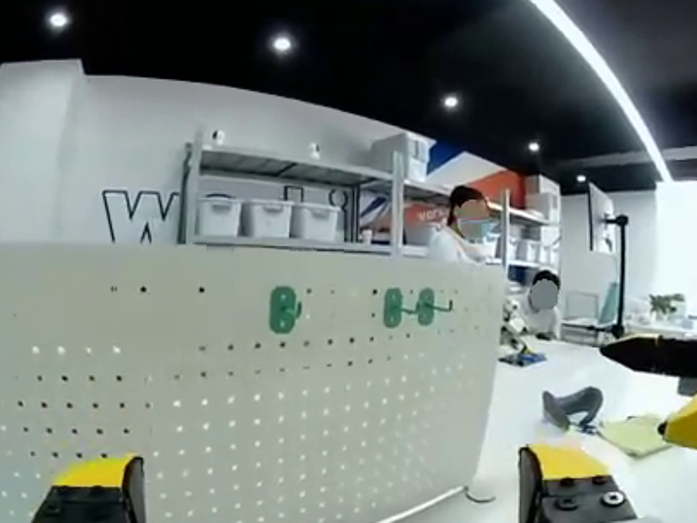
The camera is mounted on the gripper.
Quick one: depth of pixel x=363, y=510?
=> Approximately 39.2 cm
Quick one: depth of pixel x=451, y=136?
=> Approximately 399.3 cm
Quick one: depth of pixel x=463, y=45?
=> Approximately 250.6 cm
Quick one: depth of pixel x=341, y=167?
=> Approximately 256.5 cm
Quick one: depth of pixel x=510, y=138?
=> Approximately 401.4 cm
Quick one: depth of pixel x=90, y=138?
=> Approximately 206.2 cm
